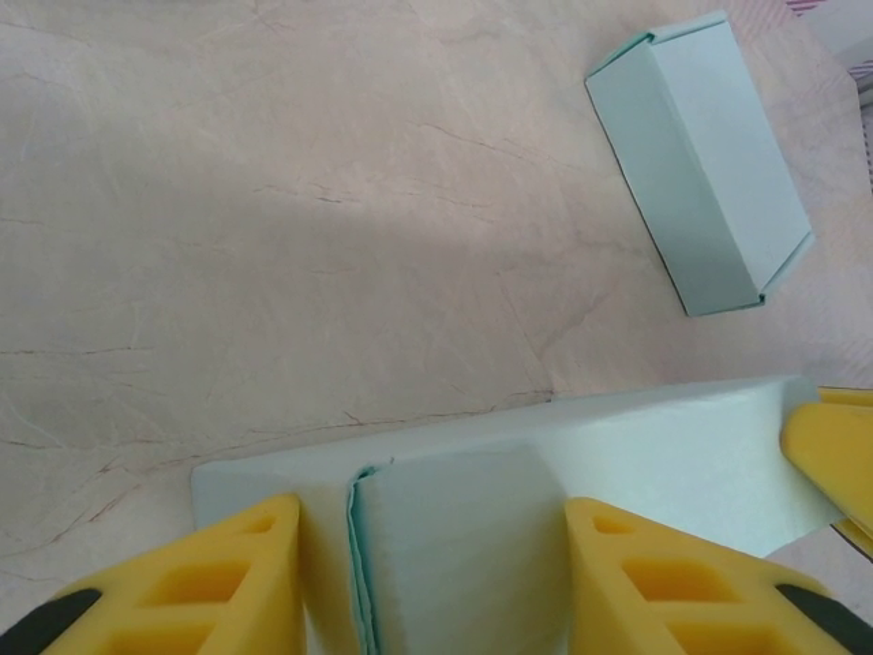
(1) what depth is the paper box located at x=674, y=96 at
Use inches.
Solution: 10.5 inches, roughly.
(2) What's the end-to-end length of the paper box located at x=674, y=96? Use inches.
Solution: Around 6.0 inches, longest side.
